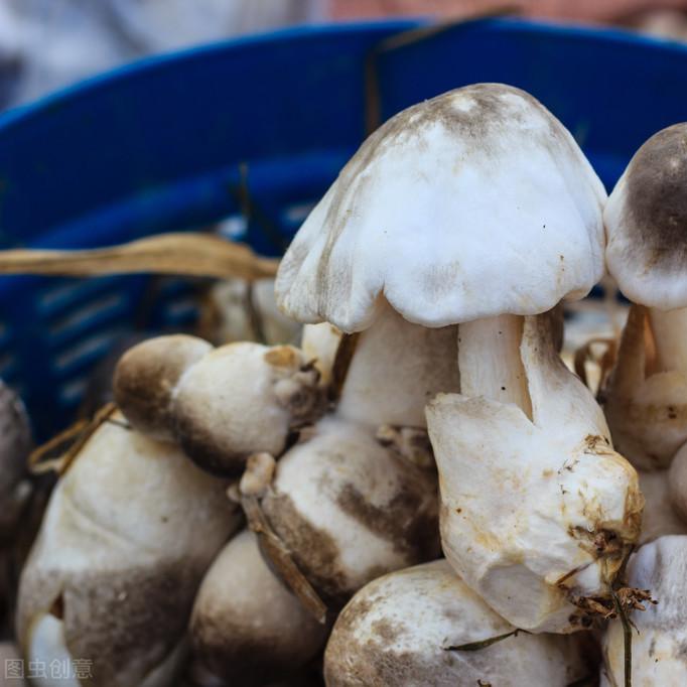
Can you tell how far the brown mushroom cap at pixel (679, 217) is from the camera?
Roughly 31.3 cm
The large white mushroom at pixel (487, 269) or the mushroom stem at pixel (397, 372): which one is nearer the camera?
The large white mushroom
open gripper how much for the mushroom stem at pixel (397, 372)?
Roughly 2.6 cm
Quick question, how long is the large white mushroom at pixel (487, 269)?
Roughly 11.0 cm
